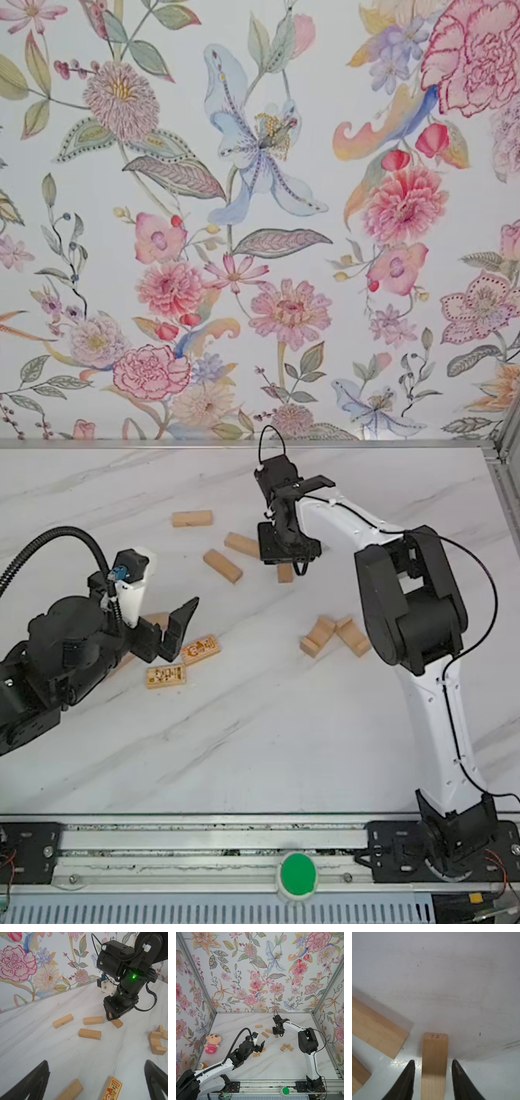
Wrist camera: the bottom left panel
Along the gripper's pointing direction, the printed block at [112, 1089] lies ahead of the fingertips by 6 centimeters.
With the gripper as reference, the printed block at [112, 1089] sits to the right.
